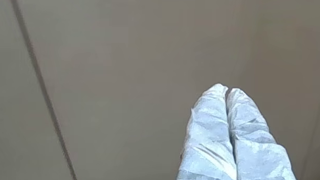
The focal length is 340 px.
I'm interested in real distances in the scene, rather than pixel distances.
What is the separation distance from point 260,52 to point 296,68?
0.06 metres

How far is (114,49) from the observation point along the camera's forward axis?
423mm

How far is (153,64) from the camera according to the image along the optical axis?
0.44 m

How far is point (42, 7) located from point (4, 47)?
70 millimetres

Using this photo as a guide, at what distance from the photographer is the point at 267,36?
42.9 centimetres

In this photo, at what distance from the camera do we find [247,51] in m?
0.44

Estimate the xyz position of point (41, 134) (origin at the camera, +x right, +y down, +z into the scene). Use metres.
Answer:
(-0.165, 0.064, 0.493)

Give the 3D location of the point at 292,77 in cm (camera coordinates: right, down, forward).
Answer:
(18.5, -1.7, 46.8)

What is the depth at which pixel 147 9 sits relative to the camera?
0.40m

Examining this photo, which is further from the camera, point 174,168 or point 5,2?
point 174,168

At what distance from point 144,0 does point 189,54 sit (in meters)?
0.09

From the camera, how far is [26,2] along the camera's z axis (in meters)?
0.39

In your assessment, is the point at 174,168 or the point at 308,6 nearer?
the point at 308,6

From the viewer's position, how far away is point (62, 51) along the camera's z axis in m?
0.42

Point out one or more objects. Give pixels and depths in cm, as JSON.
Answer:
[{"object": "beige cabinet doors", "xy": [122, 82], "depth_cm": 45.2}]

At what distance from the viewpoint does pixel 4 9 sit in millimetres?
389

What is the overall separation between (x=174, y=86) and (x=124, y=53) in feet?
0.27
